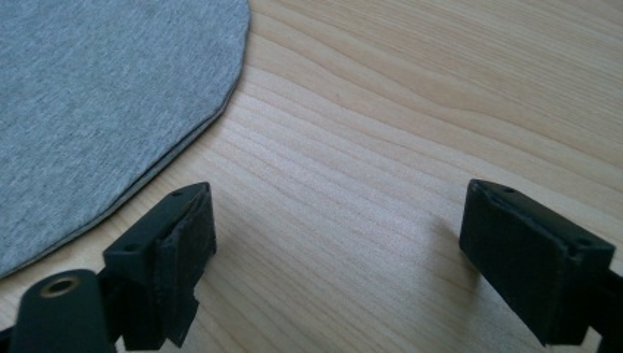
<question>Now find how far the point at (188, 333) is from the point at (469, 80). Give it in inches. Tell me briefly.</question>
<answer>Going straight from the point at (469, 80) to the point at (188, 333) covers 5.6 inches.</answer>
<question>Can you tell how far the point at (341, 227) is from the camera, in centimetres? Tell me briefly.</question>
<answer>The estimated depth of the point at (341, 227) from the camera is 10.6 centimetres.</answer>
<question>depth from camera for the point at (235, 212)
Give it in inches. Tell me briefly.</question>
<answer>In camera coordinates, the point at (235, 212) has a depth of 4.3 inches.</answer>
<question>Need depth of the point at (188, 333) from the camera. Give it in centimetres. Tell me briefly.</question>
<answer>Measured from the camera, the point at (188, 333) is 9.2 centimetres away.</answer>
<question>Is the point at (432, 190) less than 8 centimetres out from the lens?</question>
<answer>No</answer>
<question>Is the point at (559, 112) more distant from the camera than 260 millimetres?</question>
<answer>No</answer>
